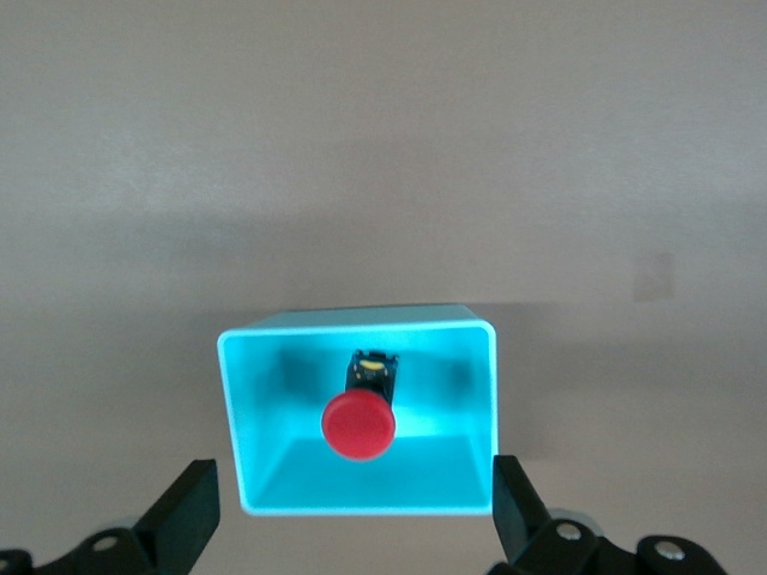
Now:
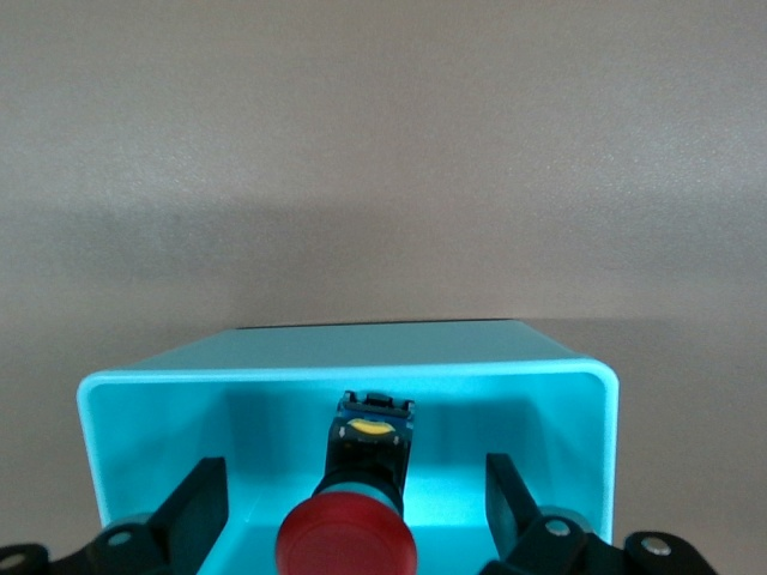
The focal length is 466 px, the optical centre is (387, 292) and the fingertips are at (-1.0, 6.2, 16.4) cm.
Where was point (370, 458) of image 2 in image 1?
[371, 382]
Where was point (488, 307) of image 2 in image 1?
[440, 295]
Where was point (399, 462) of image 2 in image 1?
[388, 385]
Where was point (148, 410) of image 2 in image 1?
[247, 358]
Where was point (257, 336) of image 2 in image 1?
[302, 314]
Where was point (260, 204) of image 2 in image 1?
[296, 214]
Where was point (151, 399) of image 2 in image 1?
[248, 351]
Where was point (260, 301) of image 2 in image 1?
[301, 291]
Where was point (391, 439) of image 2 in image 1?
[383, 372]
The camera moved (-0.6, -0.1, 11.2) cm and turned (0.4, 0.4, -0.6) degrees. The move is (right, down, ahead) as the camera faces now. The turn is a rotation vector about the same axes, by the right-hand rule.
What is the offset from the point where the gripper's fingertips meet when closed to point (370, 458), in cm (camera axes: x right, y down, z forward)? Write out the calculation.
In image 1: (371, 382)
Lens distortion: small
Without the rotation = (371, 382) rotated by (-0.4, -0.4, 0.6) degrees = (367, 385)
Shift in y = 385 - 458 = -73 px
Pixels from centre = 385 - 292 = 93 px
Depth = (focal length * move down - pixels from centre * move ahead) / shift = (466 * (-0.1) - 93 * 11.2) / (-73) = (-46.6 - 1041.6) / (-73) = -1088.2 / (-73) = 14.9 cm
Right of the camera = (x - centre x) * depth / focal length = (370 - 387) * 14.9 / 466 = -0.5 cm
Down from the camera = (y - centre y) * depth / focal length = (458 - 292) * 14.9 / 466 = 5.3 cm
Offset = (right, down, depth) - fingertips = (-0.5, 5.3, 14.9) - (-1.0, 6.2, 16.4) = (0.5, -0.9, -1.5) cm
If I closed now, would that point be between the fingertips? maybe
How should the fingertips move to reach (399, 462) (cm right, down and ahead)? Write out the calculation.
In image 1: (388, 385)
Lens distortion: small
Without the rotation = (388, 385) rotated by (-0.4, -0.4, 0.6) degrees = (384, 388)
Shift in y = 388 - 462 = -74 px
Pixels from centre = 388 - 292 = 96 px
Depth = (focal length * move down - pixels from centre * move ahead) / shift = (466 * (-0.1) - 96 * 11.2) / (-74) = (-46.6 - 1075.2) / (-74) = -1121.8 / (-74) = 15.2 cm
Right of the camera = (x - centre x) * depth / focal length = (399 - 387) * 15.2 / 466 = 0.4 cm
Down from the camera = (y - centre y) * depth / focal length = (462 - 292) * 15.2 / 466 = 5.5 cm
Offset = (right, down, depth) - fingertips = (0.4, 5.5, 15.2) - (-1.0, 6.2, 16.4) = (1.4, -0.7, -1.2) cm
If I closed now, would that point be between the fingertips? yes
